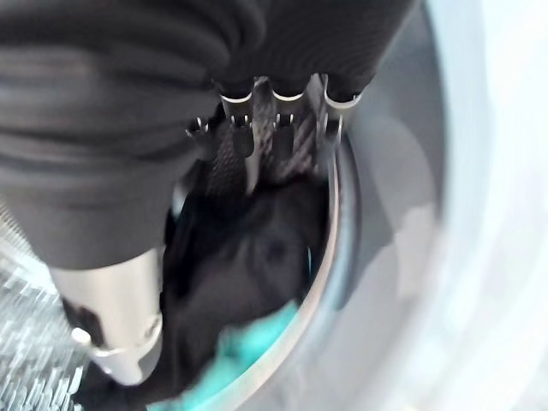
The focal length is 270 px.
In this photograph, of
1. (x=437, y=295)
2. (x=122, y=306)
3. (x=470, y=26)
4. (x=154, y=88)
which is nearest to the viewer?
(x=154, y=88)

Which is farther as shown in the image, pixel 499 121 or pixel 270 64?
pixel 499 121

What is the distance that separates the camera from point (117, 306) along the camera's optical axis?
7.2 cm

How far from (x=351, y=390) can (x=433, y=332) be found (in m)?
0.056

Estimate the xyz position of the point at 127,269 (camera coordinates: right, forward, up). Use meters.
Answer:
(-0.033, 0.067, -0.013)

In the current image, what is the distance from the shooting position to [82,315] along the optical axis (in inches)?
2.85

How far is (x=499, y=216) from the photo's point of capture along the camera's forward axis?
0.137 meters

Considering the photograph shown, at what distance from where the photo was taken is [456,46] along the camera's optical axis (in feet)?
0.360

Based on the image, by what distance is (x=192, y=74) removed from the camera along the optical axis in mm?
59

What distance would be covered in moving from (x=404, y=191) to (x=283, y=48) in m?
0.101

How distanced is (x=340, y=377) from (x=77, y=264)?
15.3 cm

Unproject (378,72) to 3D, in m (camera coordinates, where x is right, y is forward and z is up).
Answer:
(0.051, 0.116, 0.064)

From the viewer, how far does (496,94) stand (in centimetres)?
12.2

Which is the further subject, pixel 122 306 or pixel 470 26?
pixel 470 26

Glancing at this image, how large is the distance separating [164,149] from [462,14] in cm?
13.2

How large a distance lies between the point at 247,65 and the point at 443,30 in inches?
3.53

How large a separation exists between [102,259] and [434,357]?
173mm

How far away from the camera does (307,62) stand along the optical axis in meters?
0.073

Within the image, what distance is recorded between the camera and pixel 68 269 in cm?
6.3

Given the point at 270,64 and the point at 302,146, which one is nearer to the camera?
the point at 270,64

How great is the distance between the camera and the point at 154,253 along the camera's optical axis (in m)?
0.072

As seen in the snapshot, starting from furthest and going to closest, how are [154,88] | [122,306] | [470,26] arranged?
[470,26] → [122,306] → [154,88]

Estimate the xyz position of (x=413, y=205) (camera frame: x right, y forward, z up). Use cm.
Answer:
(7.8, 13.6, 0.7)
